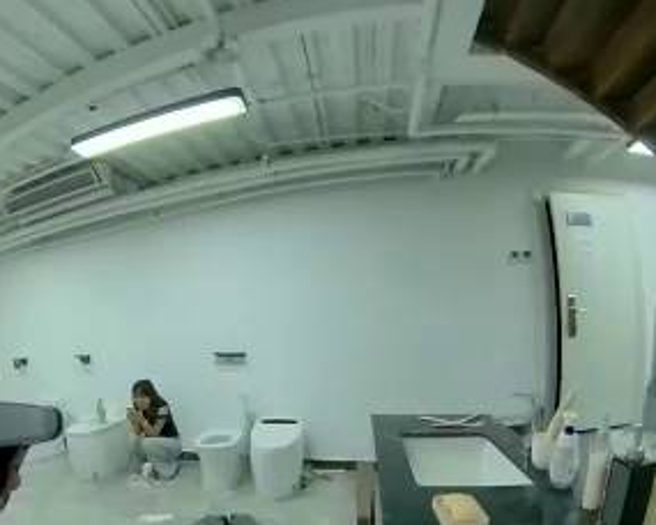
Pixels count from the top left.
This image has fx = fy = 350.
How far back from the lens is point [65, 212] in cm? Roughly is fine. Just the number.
295
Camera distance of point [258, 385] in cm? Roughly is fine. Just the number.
295
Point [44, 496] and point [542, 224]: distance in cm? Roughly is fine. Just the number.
476
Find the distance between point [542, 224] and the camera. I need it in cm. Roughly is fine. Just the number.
306
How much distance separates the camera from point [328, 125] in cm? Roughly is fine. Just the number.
301
